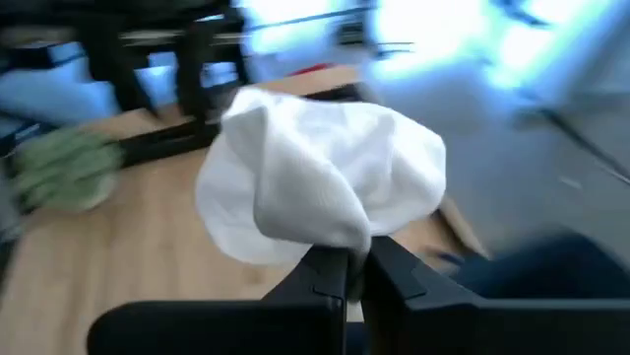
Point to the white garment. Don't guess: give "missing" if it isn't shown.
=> (330, 237)
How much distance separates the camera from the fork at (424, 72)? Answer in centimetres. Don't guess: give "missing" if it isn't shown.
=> missing
